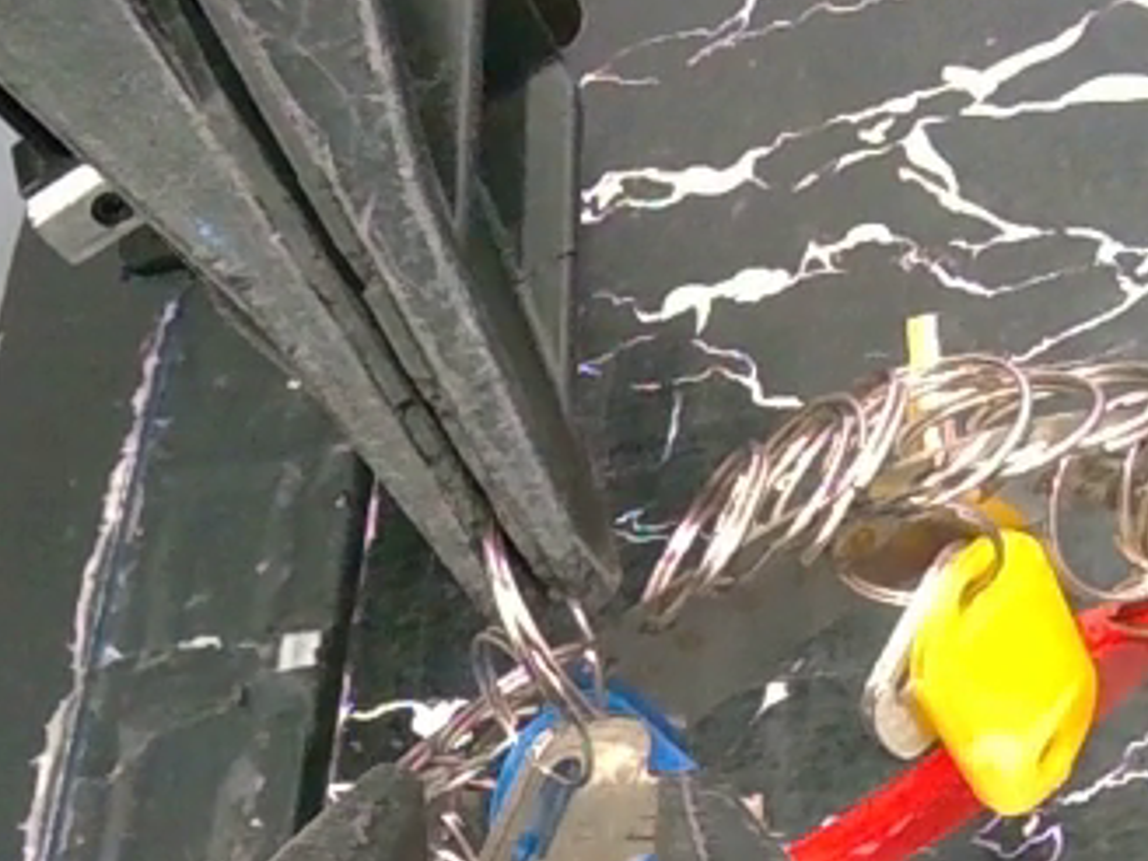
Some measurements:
Imagine someone sliding the blue tag @ (624, 705) over to the yellow tag @ (995, 652). Right or left, in the image? right
In the robot's view, is the yellow tag @ (995, 652) narrower than 44 millimeters? True or false? True.
